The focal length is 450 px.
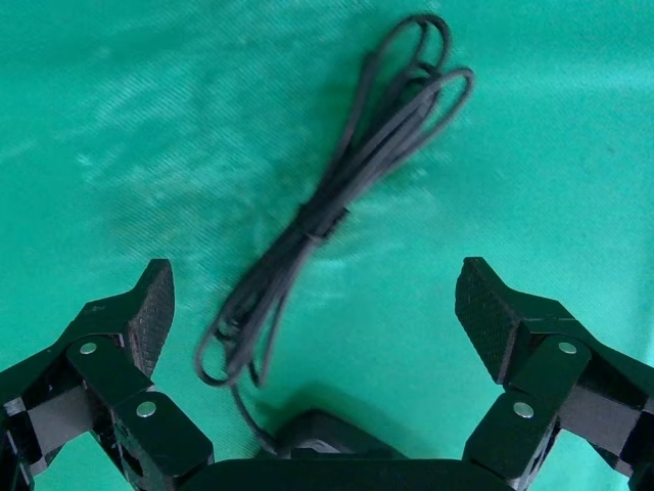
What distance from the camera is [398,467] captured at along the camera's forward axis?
0.069 metres

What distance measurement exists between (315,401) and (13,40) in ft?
0.575

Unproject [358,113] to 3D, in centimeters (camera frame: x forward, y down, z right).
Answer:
(15.9, -4.7, 1.1)

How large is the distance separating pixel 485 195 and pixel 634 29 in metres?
0.075

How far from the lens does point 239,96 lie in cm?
15.4

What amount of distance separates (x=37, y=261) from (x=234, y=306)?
0.076 m

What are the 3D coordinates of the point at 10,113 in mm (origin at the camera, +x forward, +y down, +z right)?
(143, -45, -108)

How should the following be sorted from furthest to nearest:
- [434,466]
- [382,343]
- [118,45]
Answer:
[382,343]
[118,45]
[434,466]

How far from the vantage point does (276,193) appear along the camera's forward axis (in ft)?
0.545

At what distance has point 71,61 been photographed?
0.458 ft

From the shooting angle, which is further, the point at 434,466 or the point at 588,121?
the point at 588,121

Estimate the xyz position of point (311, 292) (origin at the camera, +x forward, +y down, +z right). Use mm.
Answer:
(180, 19, -7)

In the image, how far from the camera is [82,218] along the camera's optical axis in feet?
0.519

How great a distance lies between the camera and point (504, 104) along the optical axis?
167 mm

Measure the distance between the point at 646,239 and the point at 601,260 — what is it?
0.020m

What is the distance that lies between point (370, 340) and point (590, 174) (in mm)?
108

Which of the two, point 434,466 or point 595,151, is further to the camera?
point 595,151

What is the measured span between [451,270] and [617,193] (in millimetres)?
72

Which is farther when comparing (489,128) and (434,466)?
(489,128)

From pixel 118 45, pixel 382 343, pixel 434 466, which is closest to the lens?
pixel 434 466

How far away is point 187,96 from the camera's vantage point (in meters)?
0.150

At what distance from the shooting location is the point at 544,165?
17.7 centimetres

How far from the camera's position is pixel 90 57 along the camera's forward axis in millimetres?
140
